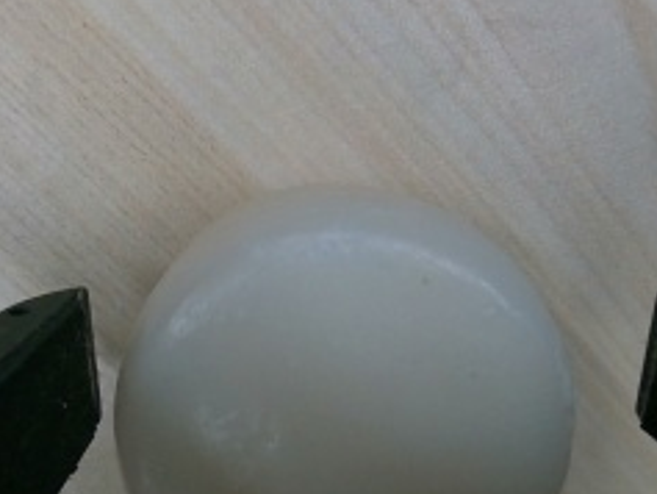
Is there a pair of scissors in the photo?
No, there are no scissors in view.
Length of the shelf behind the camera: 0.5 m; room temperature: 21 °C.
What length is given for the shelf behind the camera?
0.5 m
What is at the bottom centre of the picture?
A smooth, rounded, whitish object.
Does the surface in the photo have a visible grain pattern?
Yes, it does.
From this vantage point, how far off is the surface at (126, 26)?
I'd estimate 4.0 inches.
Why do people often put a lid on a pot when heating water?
A lid keeps the heat in, so the water boils sooner.
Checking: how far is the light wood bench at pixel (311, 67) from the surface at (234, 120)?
Roughly 0.6 inches.
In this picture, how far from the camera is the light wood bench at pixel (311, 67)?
Somewhere near 4.1 inches.
